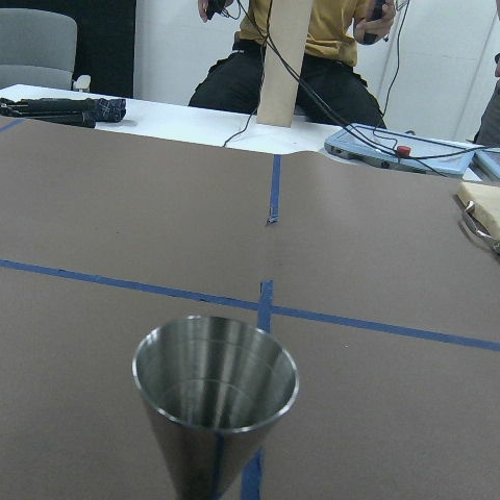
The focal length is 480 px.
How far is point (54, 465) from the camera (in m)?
0.239
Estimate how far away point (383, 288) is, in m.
0.416
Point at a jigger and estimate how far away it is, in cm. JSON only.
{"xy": [216, 379], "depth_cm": 16.9}
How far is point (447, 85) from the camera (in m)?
2.367
